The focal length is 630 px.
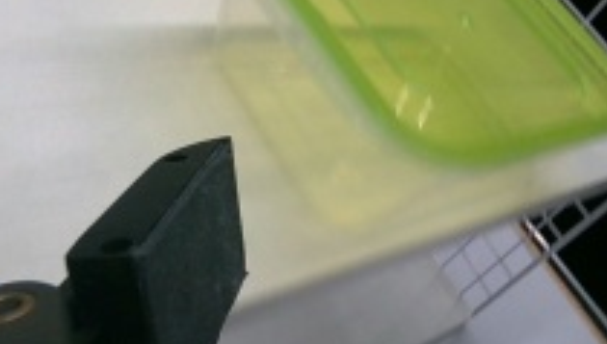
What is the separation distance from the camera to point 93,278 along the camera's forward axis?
7.7cm

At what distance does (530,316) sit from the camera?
0.511 meters

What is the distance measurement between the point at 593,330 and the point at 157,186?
54.7 centimetres

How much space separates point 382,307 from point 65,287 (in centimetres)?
36.5

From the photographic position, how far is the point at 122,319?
7.8cm

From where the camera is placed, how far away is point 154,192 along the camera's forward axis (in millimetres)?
91

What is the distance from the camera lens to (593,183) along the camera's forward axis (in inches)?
11.54

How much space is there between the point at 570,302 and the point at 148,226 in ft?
1.801

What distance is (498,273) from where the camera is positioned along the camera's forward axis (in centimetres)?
52.4

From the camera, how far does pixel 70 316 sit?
0.255 ft

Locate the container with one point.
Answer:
(432, 13)

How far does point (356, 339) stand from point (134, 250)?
34.3 cm

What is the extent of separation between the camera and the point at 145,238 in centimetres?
7.8

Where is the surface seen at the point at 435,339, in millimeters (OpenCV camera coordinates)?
(95, 121, 441)

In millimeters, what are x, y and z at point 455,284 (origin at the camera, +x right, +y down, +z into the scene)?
(120, 89, 479)
